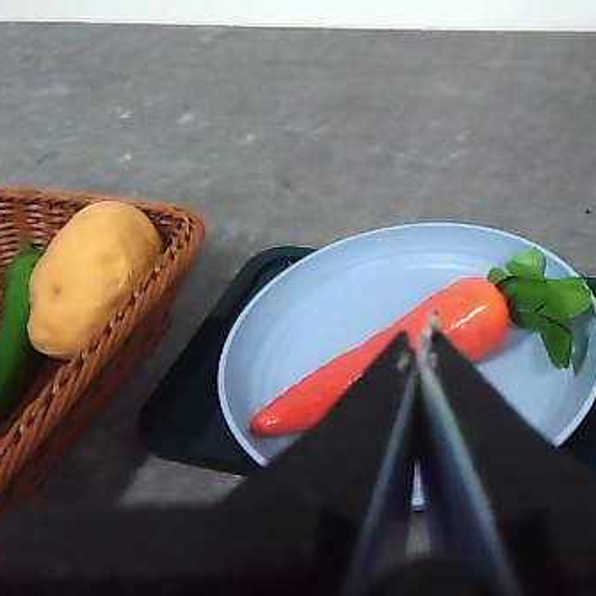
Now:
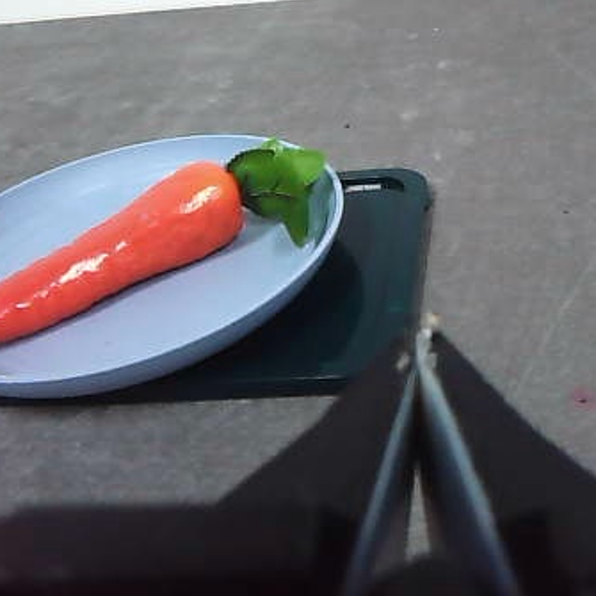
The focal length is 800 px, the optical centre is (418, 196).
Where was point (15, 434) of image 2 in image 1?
hidden
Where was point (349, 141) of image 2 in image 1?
[591, 232]
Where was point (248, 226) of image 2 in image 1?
[508, 335]
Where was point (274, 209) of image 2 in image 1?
[533, 322]
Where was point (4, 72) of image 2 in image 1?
[260, 89]
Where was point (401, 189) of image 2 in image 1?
out of view
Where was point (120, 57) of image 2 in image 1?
[362, 87]
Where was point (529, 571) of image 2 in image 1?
on the gripper
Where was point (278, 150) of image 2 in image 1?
[545, 272]
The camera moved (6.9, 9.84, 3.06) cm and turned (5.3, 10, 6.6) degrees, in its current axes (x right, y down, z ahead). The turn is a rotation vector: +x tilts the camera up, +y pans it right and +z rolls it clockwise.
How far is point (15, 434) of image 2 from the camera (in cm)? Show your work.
Match in image 1: hidden, so can't triangulate
Depth ≈ 31.1 cm
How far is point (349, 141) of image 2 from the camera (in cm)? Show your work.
Match in image 1: (591, 232)
Lens distortion: small
Corrected for the turn = (591, 232) rotated by (-5.3, -10, -6.6) degrees = (457, 293)
Parallax in y = 293 - 141 = 152 px
Pixels from centre = 293 - 196 = 97 px
Depth = (focal length * move down - pixels from centre * move ahead) / parallax = (800 * 9.84 - 97 * 3.06) / 152 = (7872 - 296.82) / 152 = 7575.18 / 152 = 49.8 cm
